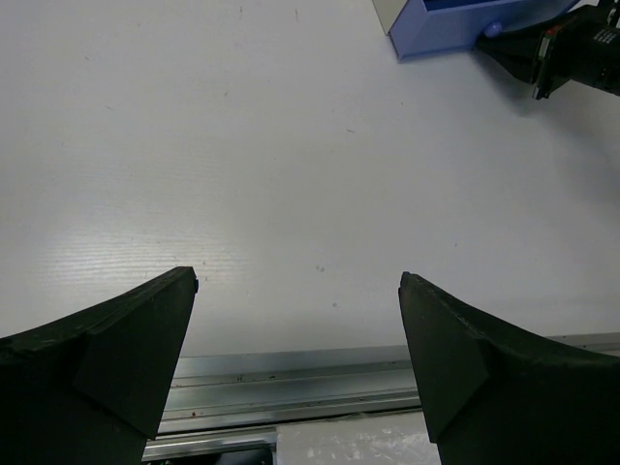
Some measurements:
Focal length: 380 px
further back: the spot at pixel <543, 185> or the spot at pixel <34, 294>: spot at pixel <543, 185>
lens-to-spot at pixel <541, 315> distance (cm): 45
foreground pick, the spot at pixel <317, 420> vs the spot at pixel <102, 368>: spot at pixel <102, 368>
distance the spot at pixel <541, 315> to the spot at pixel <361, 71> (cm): 36
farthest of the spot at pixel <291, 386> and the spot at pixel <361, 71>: spot at pixel <361, 71>
